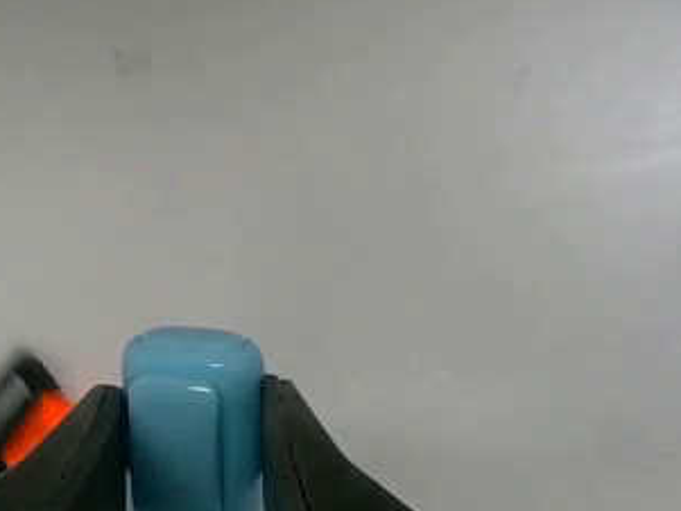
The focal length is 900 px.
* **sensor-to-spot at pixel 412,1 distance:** 32 cm.
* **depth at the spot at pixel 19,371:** 34 cm.
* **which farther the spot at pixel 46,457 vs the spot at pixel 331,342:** The spot at pixel 331,342.
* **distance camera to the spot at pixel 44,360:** 35 cm.
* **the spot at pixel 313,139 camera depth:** 32 cm.
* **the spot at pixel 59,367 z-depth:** 35 cm.
